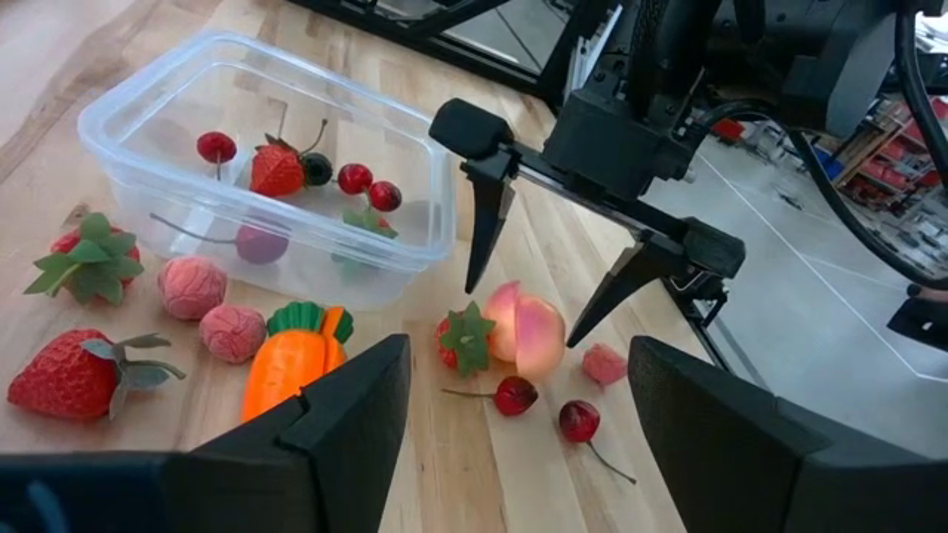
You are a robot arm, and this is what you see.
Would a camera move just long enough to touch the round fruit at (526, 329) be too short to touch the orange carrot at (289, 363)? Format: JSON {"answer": "no"}
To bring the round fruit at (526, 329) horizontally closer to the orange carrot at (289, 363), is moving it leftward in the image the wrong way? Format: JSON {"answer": "no"}
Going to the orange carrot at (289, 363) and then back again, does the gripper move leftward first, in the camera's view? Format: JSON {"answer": "yes"}
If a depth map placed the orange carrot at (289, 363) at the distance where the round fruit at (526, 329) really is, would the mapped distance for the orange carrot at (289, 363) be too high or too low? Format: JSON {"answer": "too high"}
